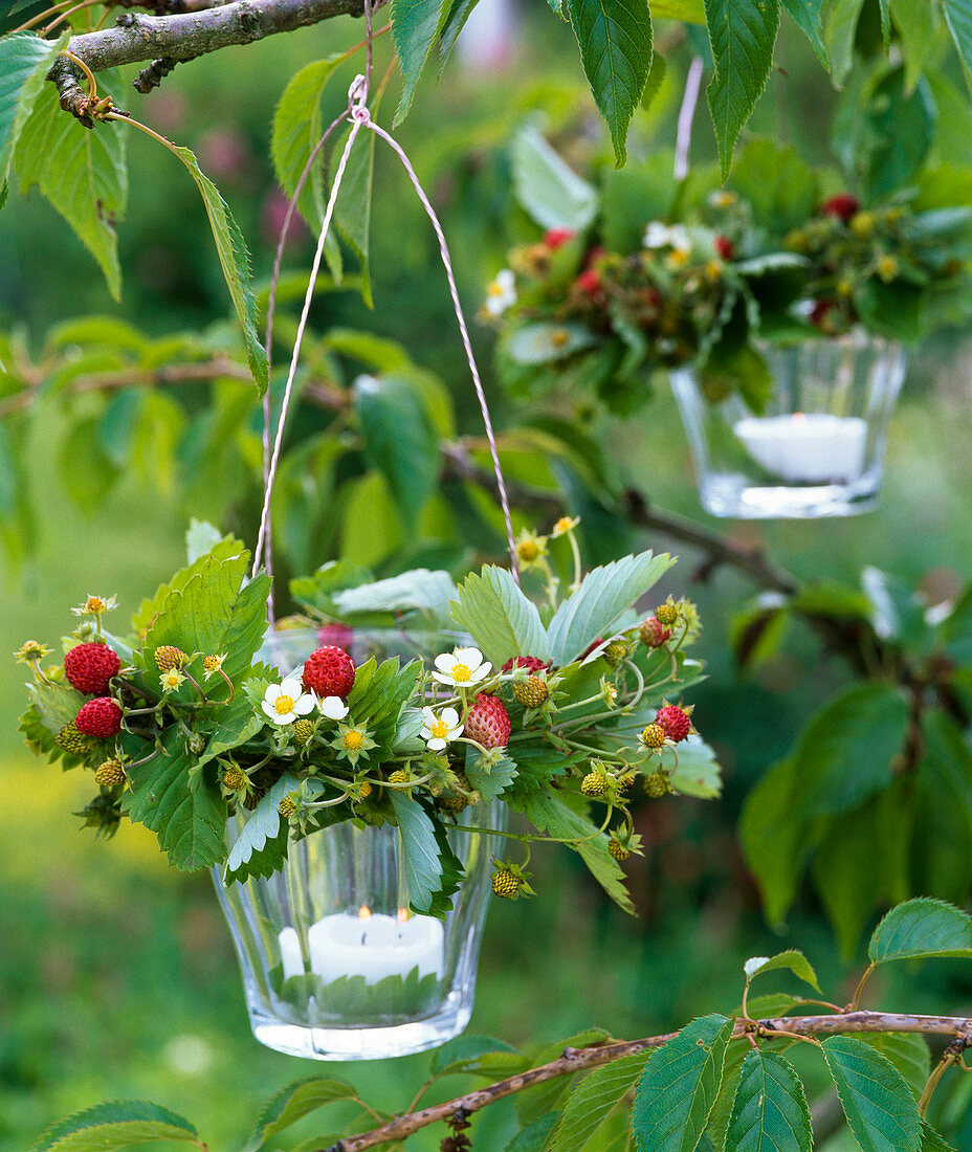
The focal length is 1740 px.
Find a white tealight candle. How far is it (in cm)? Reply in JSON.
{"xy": [375, 946], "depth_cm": 48.1}
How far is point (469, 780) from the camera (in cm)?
44.5
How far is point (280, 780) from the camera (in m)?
0.443
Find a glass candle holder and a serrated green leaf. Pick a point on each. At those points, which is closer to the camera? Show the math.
Glass candle holder: at (358, 911), depth: about 47.7 cm
Serrated green leaf: at (232, 266), depth: about 42.8 cm
Compare the depths: 42.8 < 47.7
Closer: serrated green leaf
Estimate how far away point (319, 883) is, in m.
0.475
